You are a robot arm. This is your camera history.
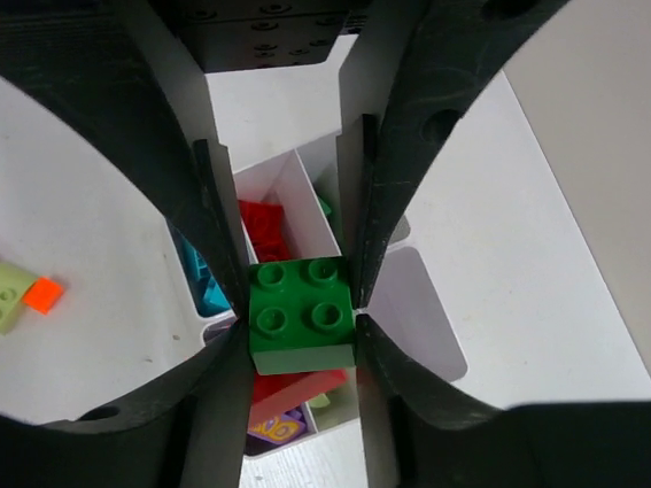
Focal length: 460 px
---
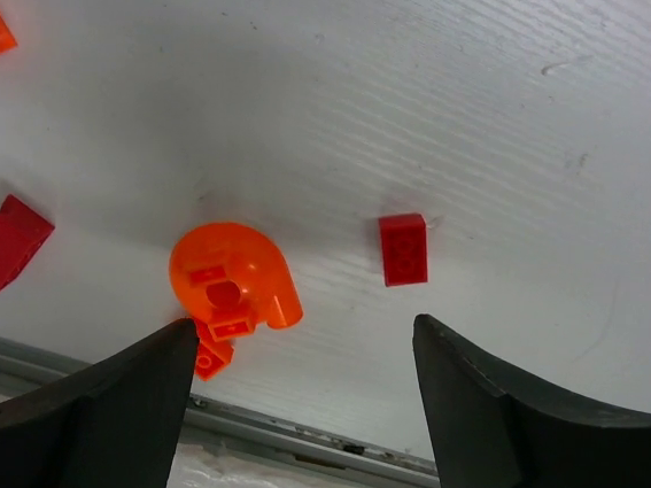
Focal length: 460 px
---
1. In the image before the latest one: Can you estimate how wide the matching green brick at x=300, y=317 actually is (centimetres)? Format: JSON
{"value_cm": 3.2}
